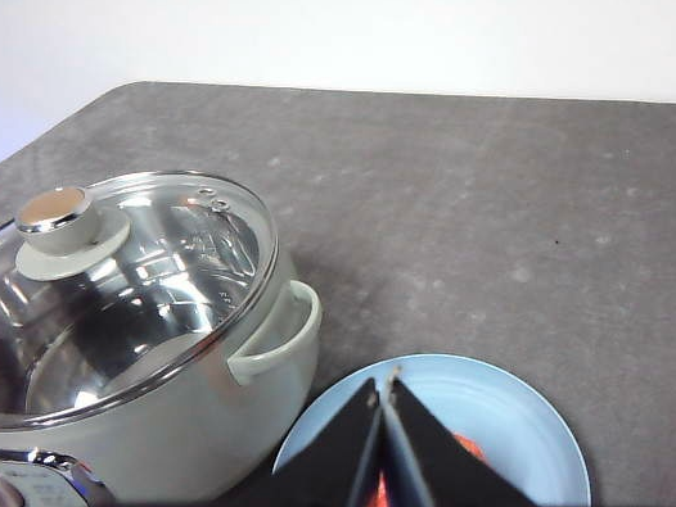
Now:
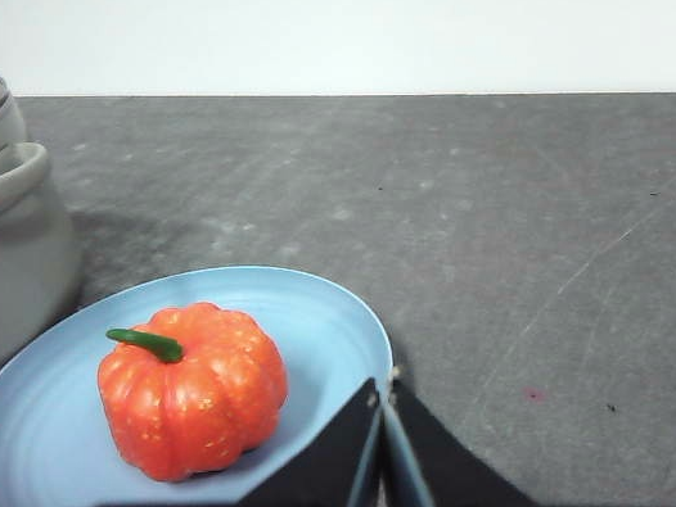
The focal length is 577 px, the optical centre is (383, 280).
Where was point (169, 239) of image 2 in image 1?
[370, 292]
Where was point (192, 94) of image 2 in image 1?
[361, 89]
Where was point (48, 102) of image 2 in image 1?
[232, 94]
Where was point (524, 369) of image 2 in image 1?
out of view
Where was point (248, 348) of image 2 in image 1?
hidden
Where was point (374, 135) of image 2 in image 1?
[546, 161]
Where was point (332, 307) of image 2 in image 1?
[528, 405]
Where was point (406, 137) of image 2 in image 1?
[580, 168]
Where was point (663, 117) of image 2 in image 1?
out of view
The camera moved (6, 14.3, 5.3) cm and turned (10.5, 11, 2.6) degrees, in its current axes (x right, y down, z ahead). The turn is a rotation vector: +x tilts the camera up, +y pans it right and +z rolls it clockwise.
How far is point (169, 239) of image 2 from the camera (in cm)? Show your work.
In image 1: (370, 292)
Lens distortion: small
With the camera's turn undone = (370, 292) rotated by (-10.5, -11, -2.6) degrees = (259, 404)
Parallax in y = 404 - 239 = 165 px
Pixels from centre = 404 - 280 = 124 px
Depth = (focal length * move down - pixels from centre * move ahead) / parallax = (577 * 14.3 - 124 * 5.3) / 165 = (8251.1 - 657.2) / 165 = 7593.9 / 165 = 46.0 cm
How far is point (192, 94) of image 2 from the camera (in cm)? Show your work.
In image 1: (361, 89)
Lens distortion: small
With the camera's turn undone = (361, 89) rotated by (-10.5, -11, -2.6) degrees = (245, 201)
Parallax in y = 201 - 94 = 107 px
Pixels from centre = 201 - 280 = -79 px
Depth = (focal length * move down - pixels from centre * move ahead) / parallax = (577 * 14.3 - (-79) * 5.3) / 107 = (8251.1 - (-418.7)) / 107 = 8669.8 / 107 = 81.0 cm
